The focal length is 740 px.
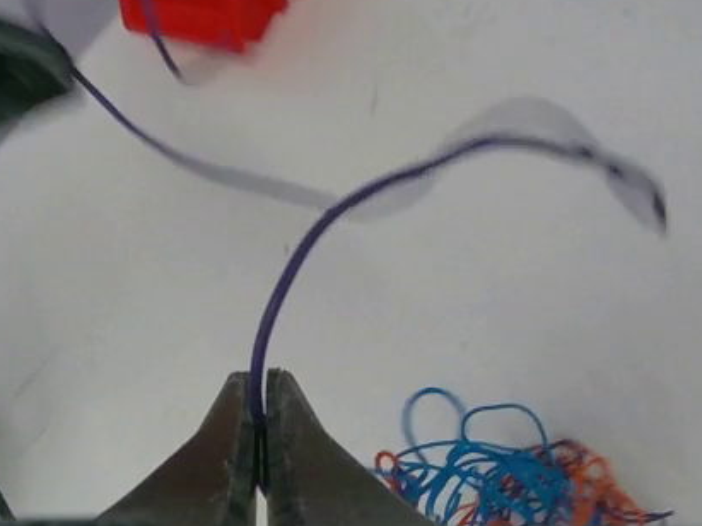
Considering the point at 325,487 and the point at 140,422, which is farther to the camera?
the point at 140,422

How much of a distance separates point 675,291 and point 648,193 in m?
0.058

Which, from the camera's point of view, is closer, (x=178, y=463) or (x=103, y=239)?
(x=178, y=463)

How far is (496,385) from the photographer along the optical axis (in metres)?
0.420

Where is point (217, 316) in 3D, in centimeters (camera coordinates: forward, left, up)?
(49.1, 9.2, -3.6)

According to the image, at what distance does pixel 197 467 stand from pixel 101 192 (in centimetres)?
51.2

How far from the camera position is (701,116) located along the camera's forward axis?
0.434 metres

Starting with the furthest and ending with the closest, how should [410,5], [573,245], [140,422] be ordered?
[410,5] > [140,422] > [573,245]

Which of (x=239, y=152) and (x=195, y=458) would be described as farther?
(x=239, y=152)

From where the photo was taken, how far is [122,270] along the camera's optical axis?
530mm

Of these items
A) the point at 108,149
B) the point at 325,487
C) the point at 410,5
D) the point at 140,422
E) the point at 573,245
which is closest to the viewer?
the point at 325,487

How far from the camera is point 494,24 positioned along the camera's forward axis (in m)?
0.496

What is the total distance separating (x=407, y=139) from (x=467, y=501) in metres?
0.229

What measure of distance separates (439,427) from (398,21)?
28.0cm

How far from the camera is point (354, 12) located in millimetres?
537

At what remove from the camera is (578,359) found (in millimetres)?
411

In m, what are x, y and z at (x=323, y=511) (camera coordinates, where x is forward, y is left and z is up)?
(0.076, 0.003, -0.026)

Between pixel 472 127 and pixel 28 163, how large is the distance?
371mm

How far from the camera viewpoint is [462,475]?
1.309ft

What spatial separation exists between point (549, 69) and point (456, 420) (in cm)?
22.4

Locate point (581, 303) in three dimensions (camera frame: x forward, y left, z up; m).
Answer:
(0.421, -0.125, -0.022)

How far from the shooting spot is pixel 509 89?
47.7 cm

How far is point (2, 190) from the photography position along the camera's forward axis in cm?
60.0
